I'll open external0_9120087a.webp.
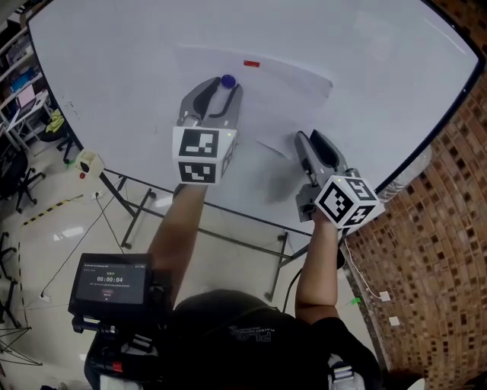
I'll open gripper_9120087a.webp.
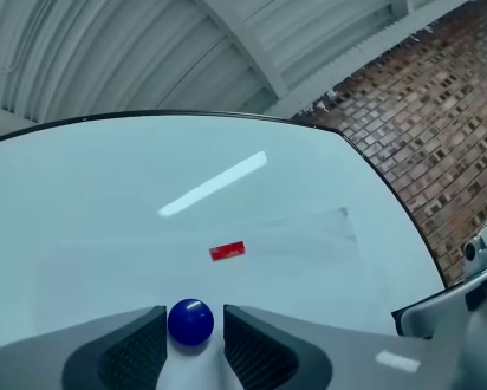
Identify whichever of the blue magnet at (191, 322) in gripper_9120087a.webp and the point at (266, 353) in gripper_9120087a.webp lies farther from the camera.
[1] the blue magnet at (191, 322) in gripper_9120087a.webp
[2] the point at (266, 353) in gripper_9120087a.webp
[1] the blue magnet at (191, 322) in gripper_9120087a.webp
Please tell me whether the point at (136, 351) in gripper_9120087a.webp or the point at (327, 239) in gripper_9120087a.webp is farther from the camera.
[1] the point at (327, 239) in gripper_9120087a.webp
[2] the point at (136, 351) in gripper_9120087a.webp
[1] the point at (327, 239) in gripper_9120087a.webp
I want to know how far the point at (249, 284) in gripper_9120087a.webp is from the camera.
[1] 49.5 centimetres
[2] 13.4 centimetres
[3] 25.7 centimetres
[2] 13.4 centimetres
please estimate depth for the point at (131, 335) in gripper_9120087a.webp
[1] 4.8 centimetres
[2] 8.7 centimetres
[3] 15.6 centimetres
[1] 4.8 centimetres
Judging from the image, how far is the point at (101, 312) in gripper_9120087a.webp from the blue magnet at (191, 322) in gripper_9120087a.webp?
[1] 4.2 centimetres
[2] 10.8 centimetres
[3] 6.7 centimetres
[3] 6.7 centimetres
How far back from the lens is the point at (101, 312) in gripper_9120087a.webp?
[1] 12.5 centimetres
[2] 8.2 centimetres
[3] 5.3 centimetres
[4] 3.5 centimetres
[2] 8.2 centimetres
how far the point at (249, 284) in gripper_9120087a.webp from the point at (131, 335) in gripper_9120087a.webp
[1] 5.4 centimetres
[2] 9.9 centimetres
[2] 9.9 centimetres
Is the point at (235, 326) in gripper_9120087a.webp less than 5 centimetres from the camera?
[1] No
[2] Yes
[1] No
